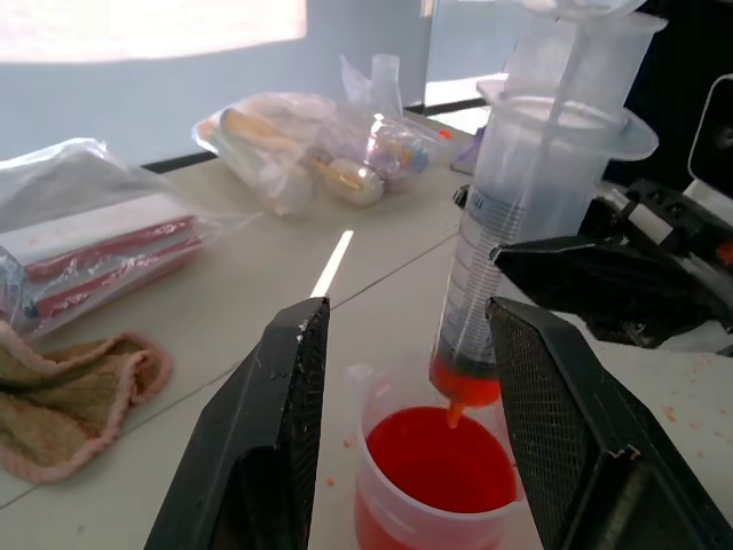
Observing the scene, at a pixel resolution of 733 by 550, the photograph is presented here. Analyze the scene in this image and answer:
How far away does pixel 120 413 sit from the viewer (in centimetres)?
33.7

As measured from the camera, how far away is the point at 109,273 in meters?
0.416

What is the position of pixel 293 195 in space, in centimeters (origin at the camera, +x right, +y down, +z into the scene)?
(-9.3, -10.3, 57.5)

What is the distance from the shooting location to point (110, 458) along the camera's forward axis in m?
0.314

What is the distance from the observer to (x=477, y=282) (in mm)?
178

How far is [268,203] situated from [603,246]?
0.483 meters

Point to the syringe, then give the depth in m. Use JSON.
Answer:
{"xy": [538, 205], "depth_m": 0.157}

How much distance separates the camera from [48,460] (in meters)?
0.305

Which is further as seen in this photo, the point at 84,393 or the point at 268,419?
the point at 84,393

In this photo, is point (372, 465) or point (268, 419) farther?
point (372, 465)

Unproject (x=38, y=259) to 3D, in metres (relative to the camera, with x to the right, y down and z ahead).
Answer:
(-0.283, -0.014, 0.383)

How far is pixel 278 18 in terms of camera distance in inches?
33.41

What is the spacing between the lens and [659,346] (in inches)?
6.45

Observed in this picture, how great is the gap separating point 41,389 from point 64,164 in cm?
31.5

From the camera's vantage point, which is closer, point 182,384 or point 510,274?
point 510,274

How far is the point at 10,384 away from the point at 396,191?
1.596 ft

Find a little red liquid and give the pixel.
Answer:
(464, 380)

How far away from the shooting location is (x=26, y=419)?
1.040 feet

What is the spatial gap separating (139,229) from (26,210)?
0.127 meters
